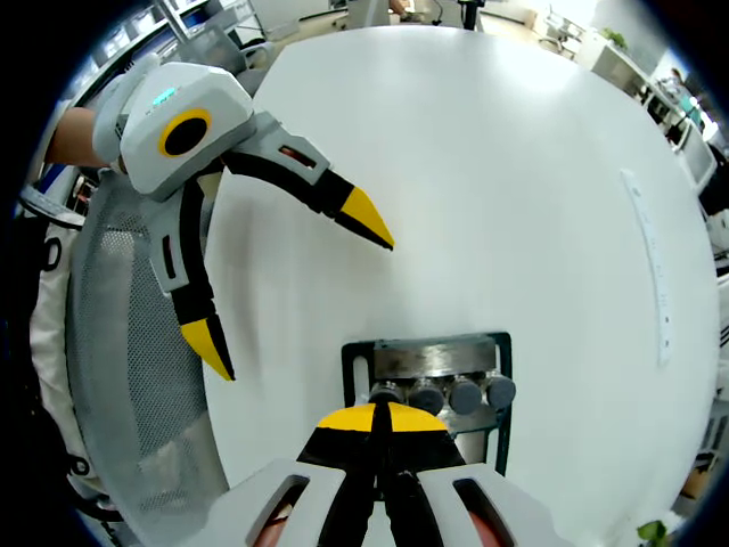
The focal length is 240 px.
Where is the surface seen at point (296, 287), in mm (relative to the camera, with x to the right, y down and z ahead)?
(-69, -2, 204)

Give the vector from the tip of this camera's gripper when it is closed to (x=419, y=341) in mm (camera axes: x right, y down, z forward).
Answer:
(27, -26, 42)

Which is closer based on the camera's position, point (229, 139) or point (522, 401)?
point (229, 139)

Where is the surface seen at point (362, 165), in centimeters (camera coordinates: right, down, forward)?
(-1.3, -12.4, 21.9)

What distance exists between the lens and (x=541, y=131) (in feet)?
0.70

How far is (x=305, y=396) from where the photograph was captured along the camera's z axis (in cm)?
18.8

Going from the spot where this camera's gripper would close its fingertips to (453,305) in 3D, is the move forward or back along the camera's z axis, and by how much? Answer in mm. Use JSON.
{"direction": "forward", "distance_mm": 65}

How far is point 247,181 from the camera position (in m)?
0.23

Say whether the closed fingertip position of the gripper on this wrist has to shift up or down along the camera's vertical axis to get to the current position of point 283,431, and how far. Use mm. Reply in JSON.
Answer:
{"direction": "down", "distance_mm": 68}

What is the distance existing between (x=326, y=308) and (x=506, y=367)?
0.16m

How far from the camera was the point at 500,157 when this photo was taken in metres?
0.21

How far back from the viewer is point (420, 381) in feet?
0.46

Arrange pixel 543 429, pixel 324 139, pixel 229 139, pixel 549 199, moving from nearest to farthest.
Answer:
pixel 229 139 → pixel 543 429 → pixel 549 199 → pixel 324 139

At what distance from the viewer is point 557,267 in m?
0.19

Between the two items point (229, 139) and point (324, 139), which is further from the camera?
point (324, 139)

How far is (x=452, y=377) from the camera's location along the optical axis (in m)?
0.14

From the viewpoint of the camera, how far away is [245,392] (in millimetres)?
193

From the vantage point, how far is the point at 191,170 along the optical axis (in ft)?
0.30

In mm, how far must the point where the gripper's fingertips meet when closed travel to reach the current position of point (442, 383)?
39

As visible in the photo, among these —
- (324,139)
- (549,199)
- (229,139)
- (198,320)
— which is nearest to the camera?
(229,139)

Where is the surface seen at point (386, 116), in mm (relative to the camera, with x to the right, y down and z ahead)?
(12, -202, 230)

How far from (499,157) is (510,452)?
0.30 m

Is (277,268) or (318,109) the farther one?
(318,109)

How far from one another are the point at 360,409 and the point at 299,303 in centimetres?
12.8

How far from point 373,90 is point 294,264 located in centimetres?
25.4

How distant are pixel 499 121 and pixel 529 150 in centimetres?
5.4

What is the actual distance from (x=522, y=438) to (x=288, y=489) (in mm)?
216
